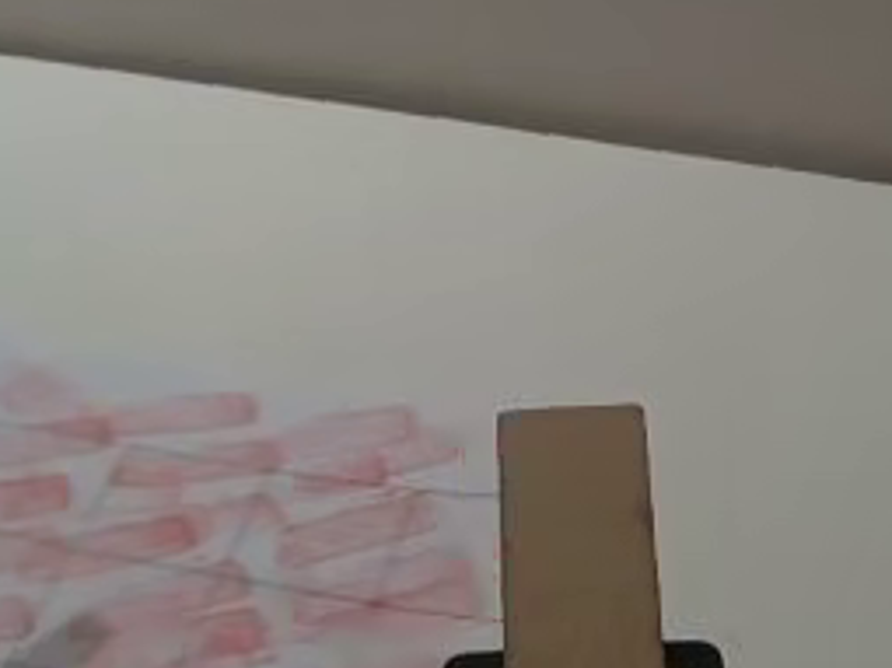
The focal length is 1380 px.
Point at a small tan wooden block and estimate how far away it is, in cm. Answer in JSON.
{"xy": [585, 652], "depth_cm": 16.1}
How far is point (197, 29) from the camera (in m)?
0.471
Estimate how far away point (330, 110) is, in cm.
45.6
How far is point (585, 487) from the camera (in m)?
0.169
